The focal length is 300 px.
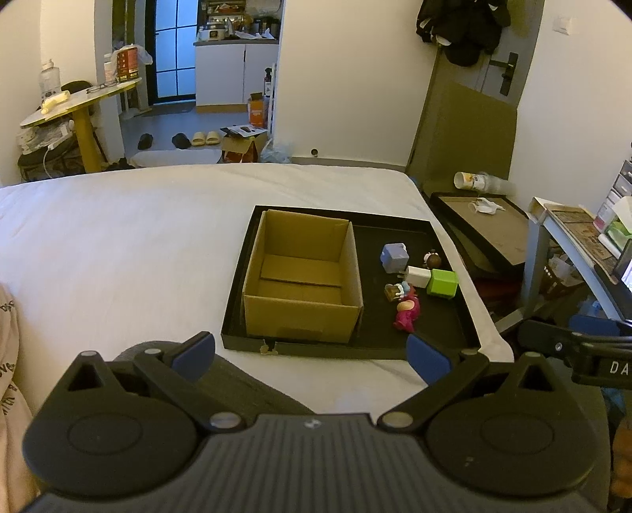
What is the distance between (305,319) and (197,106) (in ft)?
8.97

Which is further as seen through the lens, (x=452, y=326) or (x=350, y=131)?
(x=350, y=131)

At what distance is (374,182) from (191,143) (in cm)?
156.7

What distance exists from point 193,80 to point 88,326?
3031mm

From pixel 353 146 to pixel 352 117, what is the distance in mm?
193

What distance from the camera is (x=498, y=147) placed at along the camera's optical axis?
856 millimetres

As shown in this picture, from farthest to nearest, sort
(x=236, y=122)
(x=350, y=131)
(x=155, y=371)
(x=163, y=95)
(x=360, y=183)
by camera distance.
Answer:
(x=163, y=95) > (x=236, y=122) > (x=350, y=131) > (x=360, y=183) > (x=155, y=371)

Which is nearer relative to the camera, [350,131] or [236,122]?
[350,131]

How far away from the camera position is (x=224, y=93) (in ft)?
7.48

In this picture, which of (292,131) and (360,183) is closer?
(360,183)

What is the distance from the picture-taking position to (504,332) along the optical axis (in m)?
0.71

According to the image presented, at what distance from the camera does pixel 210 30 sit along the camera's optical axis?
182.2 cm

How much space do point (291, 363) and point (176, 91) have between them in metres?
3.25

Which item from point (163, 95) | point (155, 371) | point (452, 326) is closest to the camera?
point (155, 371)

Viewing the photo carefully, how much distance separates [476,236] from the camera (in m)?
0.65

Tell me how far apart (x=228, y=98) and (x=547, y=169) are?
2.54 meters

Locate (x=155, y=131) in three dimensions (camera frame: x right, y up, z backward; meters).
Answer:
(-1.296, 1.098, -2.013)

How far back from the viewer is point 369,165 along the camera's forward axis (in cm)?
176.7

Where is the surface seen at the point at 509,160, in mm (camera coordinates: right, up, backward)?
(745, 394, -885)

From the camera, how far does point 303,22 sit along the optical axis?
1.12 metres

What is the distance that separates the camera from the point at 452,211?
0.72 m

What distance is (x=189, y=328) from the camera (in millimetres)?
405

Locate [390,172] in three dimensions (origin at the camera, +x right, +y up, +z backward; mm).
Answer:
(234, 276, -834)
